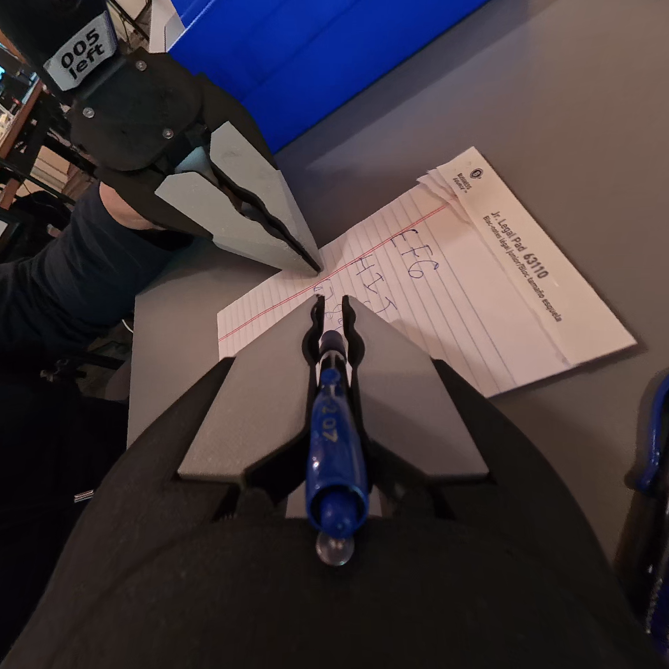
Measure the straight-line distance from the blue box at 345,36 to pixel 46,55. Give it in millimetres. 174 millimetres
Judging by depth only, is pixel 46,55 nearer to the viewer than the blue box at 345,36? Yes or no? Yes
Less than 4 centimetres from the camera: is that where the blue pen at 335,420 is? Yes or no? No
